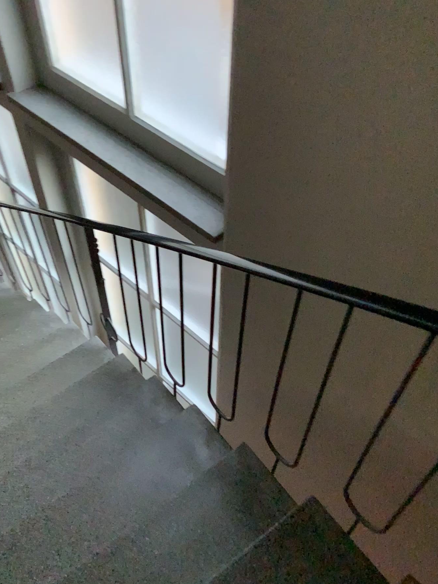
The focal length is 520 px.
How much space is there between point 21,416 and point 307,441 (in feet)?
4.49

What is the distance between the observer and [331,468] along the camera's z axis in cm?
223

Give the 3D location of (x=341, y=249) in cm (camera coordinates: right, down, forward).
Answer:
(36, -13, 153)

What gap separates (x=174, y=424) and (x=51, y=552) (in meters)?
0.64

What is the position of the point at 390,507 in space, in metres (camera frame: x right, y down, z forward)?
(0.68, 0.86, 2.09)

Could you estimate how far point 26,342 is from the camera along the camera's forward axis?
3348mm

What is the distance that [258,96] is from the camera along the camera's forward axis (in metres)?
1.45

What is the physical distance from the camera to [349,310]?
5.38ft

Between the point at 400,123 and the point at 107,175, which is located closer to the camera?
the point at 400,123

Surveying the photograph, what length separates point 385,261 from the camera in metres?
1.43

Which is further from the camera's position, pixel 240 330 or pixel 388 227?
pixel 240 330

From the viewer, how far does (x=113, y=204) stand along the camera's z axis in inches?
134

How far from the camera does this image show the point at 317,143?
1.38 metres

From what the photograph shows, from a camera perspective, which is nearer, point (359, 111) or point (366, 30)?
point (366, 30)

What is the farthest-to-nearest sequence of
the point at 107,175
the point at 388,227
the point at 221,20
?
the point at 107,175
the point at 221,20
the point at 388,227

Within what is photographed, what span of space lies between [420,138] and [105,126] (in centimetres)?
183

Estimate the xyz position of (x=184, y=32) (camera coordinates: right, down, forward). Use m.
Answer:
(-0.13, -0.94, 1.88)

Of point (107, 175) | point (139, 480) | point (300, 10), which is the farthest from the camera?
point (107, 175)

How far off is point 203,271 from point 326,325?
68 centimetres

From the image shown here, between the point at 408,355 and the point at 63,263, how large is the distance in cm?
195

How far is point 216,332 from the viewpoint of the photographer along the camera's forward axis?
8.39ft

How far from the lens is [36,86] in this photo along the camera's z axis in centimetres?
276

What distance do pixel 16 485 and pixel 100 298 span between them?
3.63 ft
